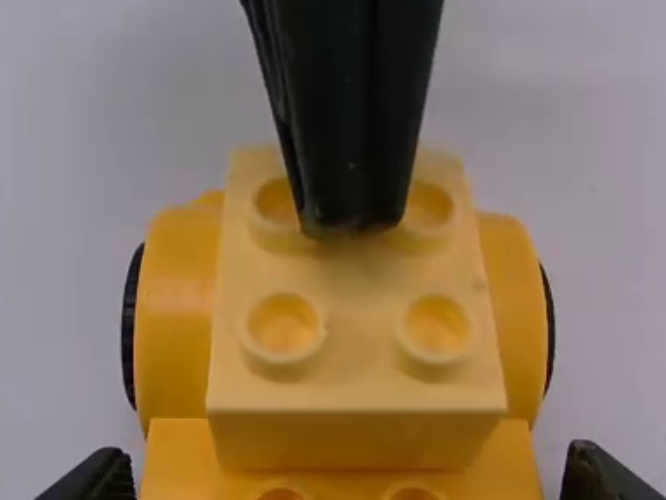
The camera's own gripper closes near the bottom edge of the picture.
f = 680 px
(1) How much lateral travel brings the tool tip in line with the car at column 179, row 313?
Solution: 0.022 meters left
